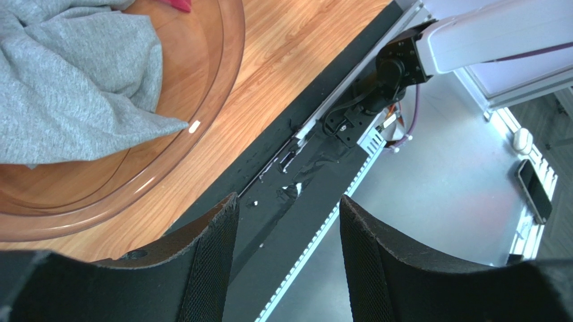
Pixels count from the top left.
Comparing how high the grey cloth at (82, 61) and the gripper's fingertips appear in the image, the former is higher.
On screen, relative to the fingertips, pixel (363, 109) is higher.
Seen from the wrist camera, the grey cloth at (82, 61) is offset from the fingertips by 18.0 centimetres to the left.
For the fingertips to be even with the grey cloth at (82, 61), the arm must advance 14.4 centimetres.
